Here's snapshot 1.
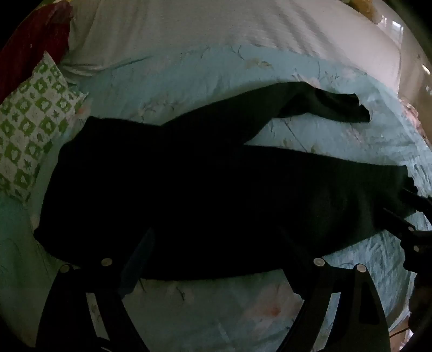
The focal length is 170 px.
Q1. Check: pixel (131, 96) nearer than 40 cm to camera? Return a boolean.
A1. true

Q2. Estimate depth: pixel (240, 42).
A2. 31.2 cm

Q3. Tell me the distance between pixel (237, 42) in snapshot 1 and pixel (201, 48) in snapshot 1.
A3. 9.8 cm

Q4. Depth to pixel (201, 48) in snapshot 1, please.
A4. 34.1 cm

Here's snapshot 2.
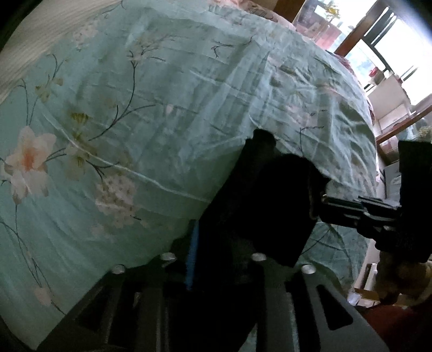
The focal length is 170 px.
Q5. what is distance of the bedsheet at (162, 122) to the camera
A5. 16.4 cm

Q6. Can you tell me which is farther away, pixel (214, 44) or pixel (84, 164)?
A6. pixel (214, 44)

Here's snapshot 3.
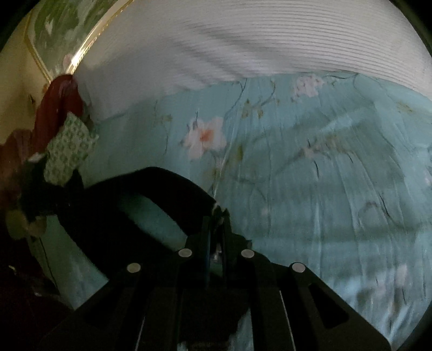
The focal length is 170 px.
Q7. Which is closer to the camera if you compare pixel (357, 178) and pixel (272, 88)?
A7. pixel (357, 178)

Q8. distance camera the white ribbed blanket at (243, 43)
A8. 26.1 cm

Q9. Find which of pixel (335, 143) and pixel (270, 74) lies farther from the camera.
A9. pixel (270, 74)

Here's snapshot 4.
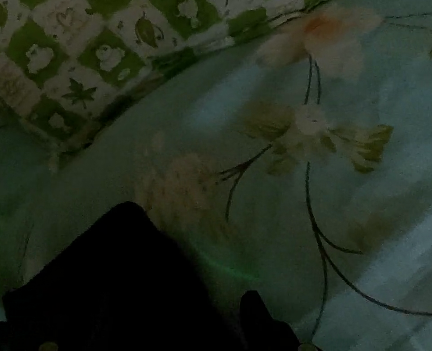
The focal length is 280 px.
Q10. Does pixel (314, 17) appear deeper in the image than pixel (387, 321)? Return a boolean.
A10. true

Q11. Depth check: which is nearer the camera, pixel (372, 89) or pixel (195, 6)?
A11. pixel (372, 89)

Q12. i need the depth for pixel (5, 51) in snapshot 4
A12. 14.3 cm

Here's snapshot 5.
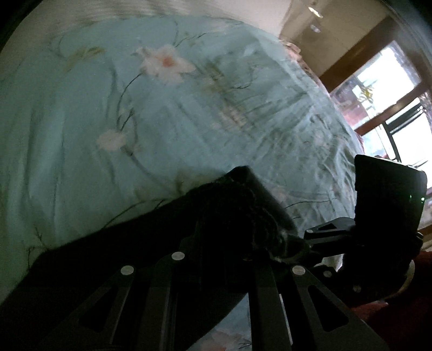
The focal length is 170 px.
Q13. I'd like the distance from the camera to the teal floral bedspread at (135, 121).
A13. 17.8 cm

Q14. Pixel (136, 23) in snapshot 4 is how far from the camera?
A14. 15.8 cm

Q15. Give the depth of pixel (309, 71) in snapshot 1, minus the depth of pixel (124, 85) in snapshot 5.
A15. 10.9 cm

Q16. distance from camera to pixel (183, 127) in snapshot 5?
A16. 20.5 cm

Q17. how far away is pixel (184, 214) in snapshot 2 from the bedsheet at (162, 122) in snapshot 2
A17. 9.9 cm

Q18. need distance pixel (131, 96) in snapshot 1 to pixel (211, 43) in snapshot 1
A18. 24.7 cm

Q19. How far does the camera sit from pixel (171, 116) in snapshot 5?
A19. 20.3 cm

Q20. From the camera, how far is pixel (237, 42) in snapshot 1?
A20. 31.5 cm

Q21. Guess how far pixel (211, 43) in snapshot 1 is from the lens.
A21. 32.7 cm

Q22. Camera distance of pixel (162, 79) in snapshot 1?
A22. 31.7 cm

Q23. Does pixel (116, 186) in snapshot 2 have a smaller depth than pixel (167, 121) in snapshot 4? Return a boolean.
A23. true

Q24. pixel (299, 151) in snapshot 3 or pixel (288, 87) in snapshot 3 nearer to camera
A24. pixel (299, 151) in snapshot 3

